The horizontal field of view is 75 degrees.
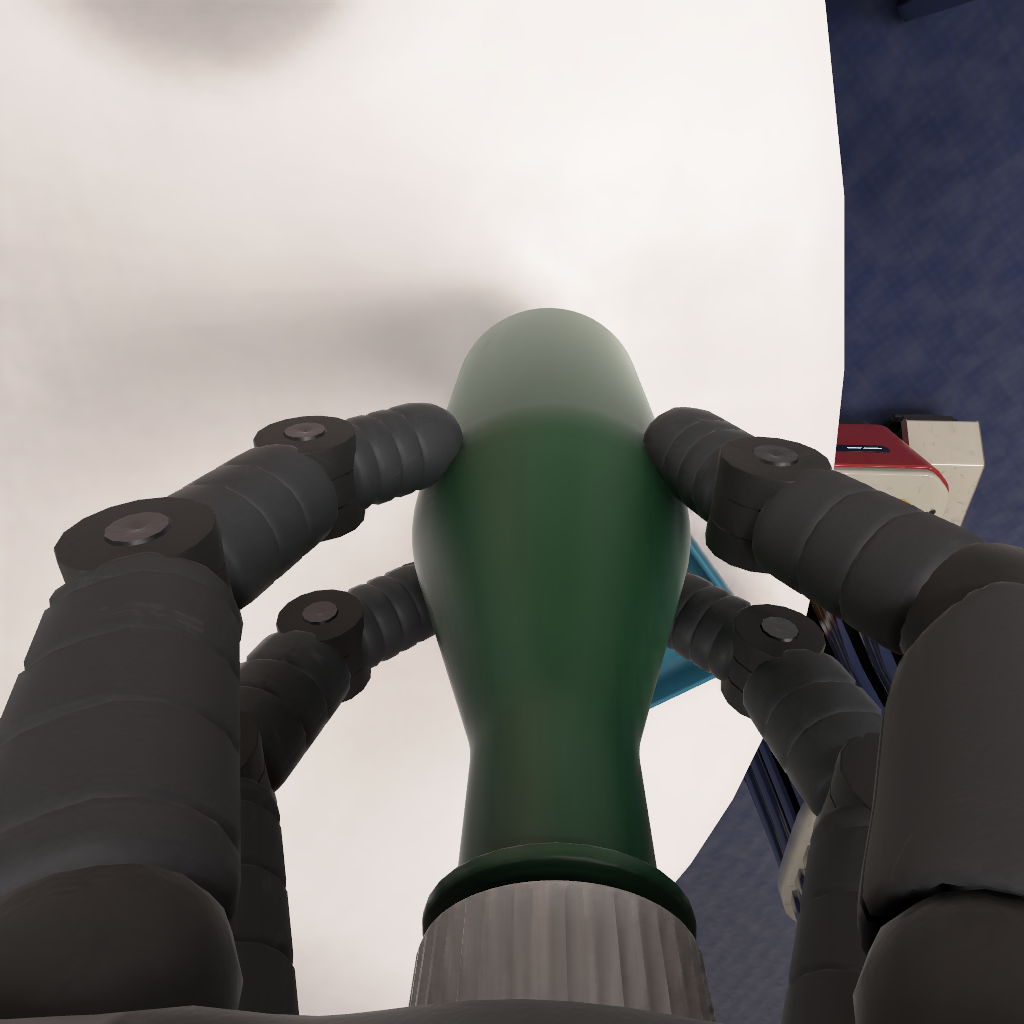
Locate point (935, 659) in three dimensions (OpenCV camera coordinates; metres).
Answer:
(0.041, 0.014, 0.064)

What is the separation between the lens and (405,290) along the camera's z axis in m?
0.240

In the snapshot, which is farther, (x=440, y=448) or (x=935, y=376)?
(x=935, y=376)

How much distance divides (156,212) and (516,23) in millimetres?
136

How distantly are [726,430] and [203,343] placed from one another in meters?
0.215

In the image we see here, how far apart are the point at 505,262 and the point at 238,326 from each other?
0.338 ft

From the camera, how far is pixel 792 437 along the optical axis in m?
0.263

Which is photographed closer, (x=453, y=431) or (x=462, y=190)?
(x=453, y=431)

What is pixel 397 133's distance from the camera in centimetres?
21.6

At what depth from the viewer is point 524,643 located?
88 millimetres

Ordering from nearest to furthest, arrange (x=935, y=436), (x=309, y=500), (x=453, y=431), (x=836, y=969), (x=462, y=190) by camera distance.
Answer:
(x=836, y=969) → (x=309, y=500) → (x=453, y=431) → (x=462, y=190) → (x=935, y=436)

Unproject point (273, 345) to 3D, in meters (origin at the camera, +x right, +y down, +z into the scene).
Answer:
(-0.091, -0.063, 0.252)

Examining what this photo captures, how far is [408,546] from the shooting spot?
29.4 cm

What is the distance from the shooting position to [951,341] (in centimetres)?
98.8

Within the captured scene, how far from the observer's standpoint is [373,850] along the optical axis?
1.322ft

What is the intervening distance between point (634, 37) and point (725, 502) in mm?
174

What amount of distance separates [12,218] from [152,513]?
0.739 feet

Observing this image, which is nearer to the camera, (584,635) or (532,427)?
(584,635)

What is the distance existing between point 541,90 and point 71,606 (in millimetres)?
208

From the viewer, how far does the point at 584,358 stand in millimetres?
151

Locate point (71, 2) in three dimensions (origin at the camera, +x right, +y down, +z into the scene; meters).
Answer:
(-0.134, -0.155, 0.202)

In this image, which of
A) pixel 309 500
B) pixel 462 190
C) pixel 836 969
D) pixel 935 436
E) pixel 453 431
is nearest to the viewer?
pixel 836 969

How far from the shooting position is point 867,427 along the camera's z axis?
0.957 metres
